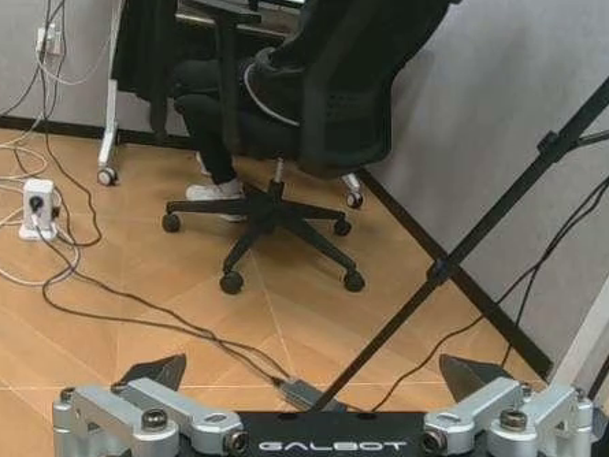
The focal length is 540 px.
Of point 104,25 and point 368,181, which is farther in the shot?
point 368,181

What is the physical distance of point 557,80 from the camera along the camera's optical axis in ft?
4.772

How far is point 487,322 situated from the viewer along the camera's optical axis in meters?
1.630

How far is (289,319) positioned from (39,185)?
786 mm

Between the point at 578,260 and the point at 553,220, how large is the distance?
0.138m

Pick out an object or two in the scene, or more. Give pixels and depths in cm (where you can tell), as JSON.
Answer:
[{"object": "office chair", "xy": [346, 95], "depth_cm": 140.2}, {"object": "garment", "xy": [147, 7]}]

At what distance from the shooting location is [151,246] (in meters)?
1.604

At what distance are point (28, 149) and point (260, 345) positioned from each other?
4.556 feet

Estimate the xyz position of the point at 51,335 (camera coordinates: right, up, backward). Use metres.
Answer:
(-0.563, -0.239, -1.165)

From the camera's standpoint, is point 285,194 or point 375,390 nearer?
point 375,390

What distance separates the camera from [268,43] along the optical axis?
1.886 metres

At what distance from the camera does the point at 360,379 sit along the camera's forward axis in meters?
1.282

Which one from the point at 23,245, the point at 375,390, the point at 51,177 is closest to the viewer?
the point at 375,390

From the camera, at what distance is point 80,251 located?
149.7 cm

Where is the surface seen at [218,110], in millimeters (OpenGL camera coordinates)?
(-243, 333, -1511)

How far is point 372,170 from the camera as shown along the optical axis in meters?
2.451

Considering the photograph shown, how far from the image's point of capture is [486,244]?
5.515 feet

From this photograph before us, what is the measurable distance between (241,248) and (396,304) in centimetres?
49.3
